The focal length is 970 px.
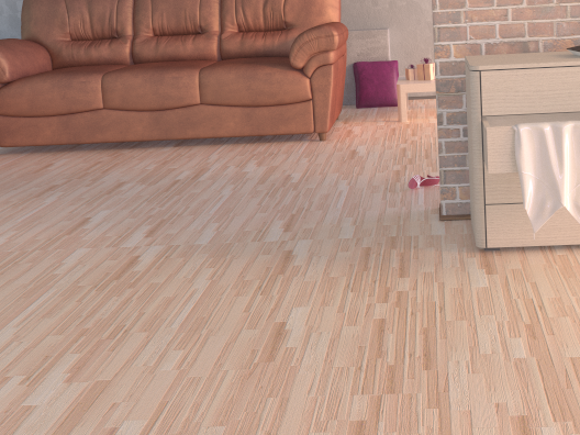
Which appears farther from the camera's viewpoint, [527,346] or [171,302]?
[171,302]

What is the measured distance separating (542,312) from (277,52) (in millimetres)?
3759

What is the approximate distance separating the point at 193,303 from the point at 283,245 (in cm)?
62

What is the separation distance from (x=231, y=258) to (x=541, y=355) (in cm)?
131

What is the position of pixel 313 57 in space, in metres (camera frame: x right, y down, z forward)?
(0.13, -0.89, 5.42)

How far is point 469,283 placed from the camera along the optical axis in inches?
112

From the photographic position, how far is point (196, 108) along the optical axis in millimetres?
5585

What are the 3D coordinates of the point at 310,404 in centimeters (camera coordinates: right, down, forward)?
(5, 40, 215)

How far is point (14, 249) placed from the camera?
3.66 m

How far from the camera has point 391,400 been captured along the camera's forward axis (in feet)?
7.00

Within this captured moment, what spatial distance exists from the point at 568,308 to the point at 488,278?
0.35 meters

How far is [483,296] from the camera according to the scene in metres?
2.74

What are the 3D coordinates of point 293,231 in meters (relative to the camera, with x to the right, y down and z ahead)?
(0.02, 0.05, 3.61)

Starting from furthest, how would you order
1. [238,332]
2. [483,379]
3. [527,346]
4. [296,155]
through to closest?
[296,155] → [238,332] → [527,346] → [483,379]

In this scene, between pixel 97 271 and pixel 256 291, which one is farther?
pixel 97 271

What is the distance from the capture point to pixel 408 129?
18.9ft

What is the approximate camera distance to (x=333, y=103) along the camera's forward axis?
559cm

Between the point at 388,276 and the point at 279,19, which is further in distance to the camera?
the point at 279,19

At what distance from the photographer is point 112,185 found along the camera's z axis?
15.5 ft

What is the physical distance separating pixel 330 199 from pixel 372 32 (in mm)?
3089

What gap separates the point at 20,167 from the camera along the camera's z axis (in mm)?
5382

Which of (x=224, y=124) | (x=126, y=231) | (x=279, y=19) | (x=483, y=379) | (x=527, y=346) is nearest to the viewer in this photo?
(x=483, y=379)

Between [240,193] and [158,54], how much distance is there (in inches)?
82.9
